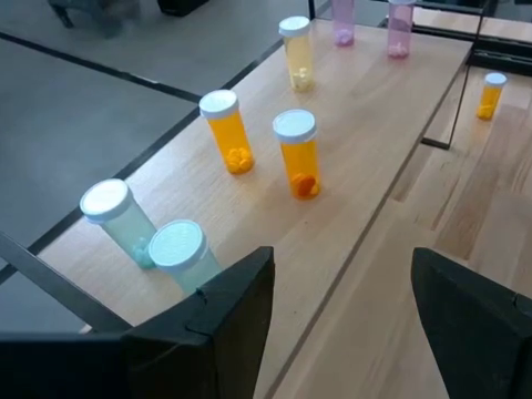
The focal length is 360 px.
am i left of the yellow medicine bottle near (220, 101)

no

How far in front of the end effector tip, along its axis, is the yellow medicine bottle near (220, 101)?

roughly 15.7 cm

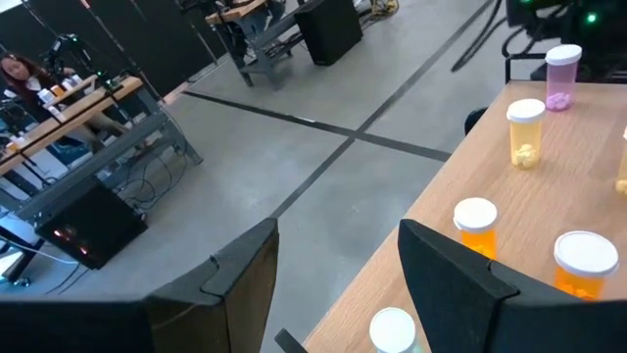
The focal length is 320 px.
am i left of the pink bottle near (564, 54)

yes

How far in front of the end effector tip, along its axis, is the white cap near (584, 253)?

roughly 5.0 cm

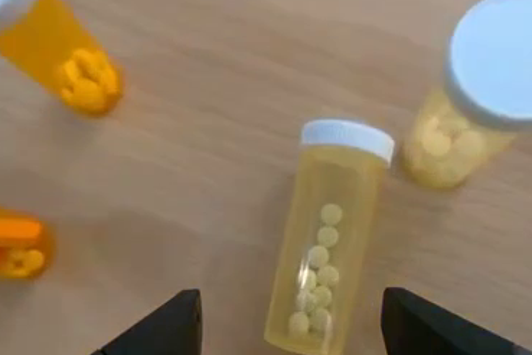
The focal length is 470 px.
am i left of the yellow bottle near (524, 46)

yes

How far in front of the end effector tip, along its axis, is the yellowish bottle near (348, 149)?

roughly 3.1 cm

